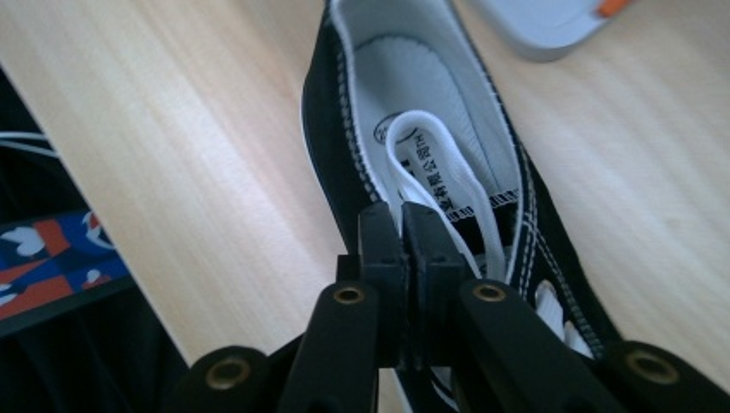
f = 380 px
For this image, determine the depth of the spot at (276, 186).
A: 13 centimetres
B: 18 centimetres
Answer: B
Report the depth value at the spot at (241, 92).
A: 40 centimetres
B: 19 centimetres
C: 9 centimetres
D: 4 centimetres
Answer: B
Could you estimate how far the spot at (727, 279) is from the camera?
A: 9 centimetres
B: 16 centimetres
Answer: B
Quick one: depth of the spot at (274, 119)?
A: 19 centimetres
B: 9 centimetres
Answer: A
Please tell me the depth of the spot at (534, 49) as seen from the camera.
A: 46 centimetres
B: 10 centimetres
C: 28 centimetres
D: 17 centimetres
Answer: D
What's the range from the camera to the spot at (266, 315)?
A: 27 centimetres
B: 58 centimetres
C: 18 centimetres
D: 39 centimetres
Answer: C
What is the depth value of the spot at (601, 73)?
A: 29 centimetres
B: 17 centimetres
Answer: B
